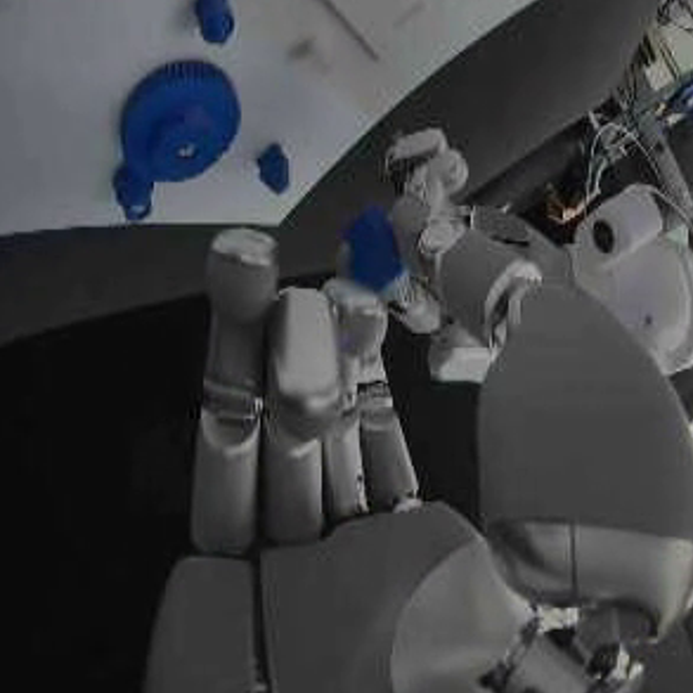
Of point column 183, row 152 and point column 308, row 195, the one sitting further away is point column 308, row 195.
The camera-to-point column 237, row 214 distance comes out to 0.249 m.
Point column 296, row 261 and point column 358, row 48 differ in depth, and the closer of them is point column 358, row 48.
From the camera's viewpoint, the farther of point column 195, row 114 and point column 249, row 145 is point column 249, row 145.
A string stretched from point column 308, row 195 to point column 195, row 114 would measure 0.174 m.
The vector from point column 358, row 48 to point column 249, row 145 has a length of 0.083 m.
